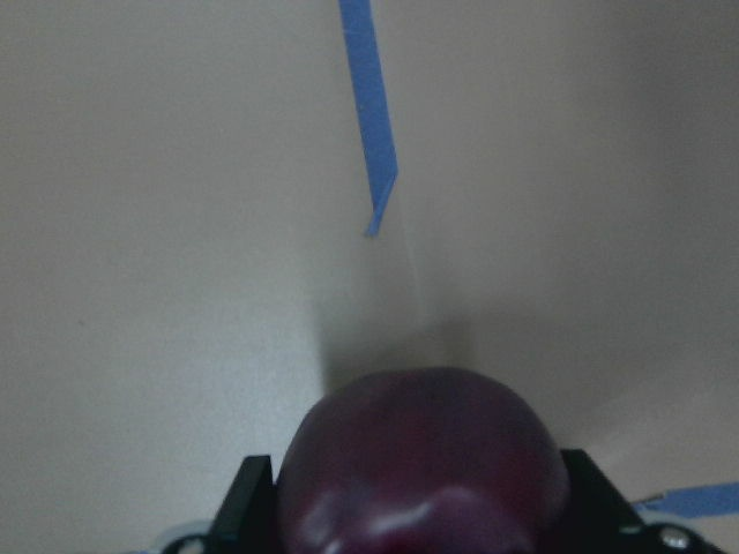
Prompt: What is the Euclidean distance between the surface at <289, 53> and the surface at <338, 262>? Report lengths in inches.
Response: 2.7 inches

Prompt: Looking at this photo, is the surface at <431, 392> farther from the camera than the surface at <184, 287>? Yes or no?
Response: no

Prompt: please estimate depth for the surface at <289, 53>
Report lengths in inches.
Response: 6.8 inches

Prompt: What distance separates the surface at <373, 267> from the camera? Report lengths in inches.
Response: 6.8 inches

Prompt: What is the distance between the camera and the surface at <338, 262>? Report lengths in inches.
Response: 6.9 inches

